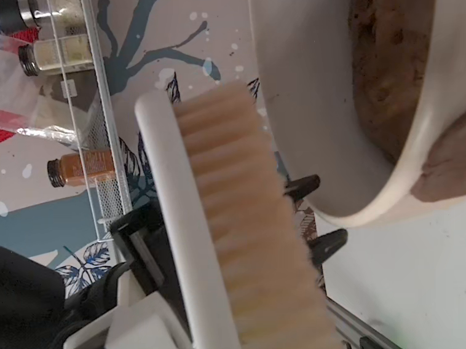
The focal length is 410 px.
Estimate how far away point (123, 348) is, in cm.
14.3
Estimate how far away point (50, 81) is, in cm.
65.4
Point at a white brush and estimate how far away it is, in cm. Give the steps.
Pixel: (251, 318)
Opposite edges: (187, 314), (317, 287)
Span in pixels = √((317 − 187)² + (314 − 287)²) = 133 px
Actual span ≈ 3.0 cm
Depth = focal length × actual span ÷ span in pixels = 410 × 3.0 ÷ 133 = 9.2 cm
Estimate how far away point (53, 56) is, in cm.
62.8
